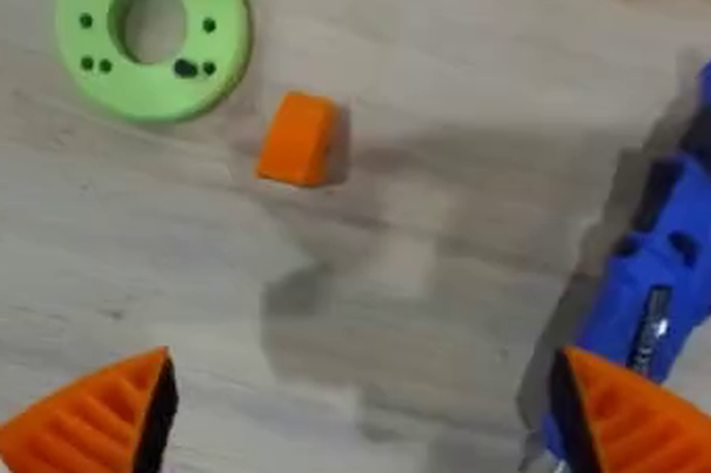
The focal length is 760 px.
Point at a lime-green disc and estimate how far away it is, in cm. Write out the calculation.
Location: (163, 90)
Opposite edges: (59, 41), (249, 41)
Size in the image = 249 - 59 = 190 px
Physical size ≈ 8.9 cm
Distance from the camera = focal length × physical size / size in the image = 760 × 8.9 / 190 = 35.6 cm
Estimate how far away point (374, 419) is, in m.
0.404
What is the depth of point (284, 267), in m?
0.390
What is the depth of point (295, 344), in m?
0.398
